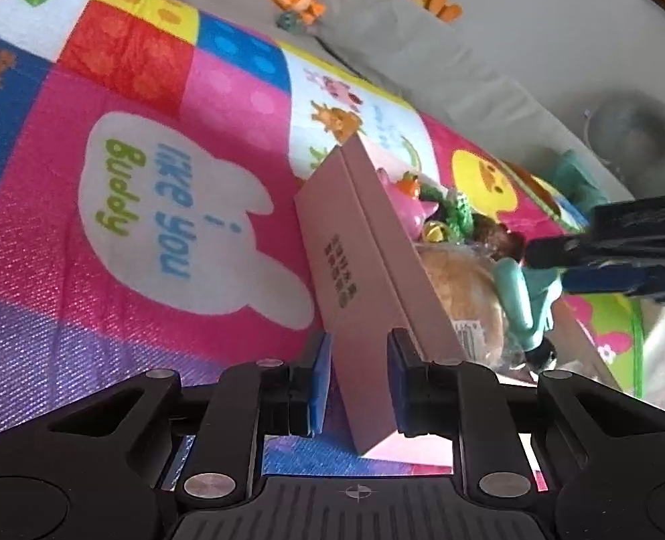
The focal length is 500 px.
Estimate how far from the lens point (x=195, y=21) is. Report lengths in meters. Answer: About 0.390 m.
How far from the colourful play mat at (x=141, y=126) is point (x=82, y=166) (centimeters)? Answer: About 7.0 cm.
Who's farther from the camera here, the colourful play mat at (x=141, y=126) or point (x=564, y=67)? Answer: Point (x=564, y=67).
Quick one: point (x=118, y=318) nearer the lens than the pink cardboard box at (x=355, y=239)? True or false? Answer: True.
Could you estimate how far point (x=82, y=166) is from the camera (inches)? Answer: About 8.7 in.
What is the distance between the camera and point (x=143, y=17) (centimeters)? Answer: About 34.2 cm.
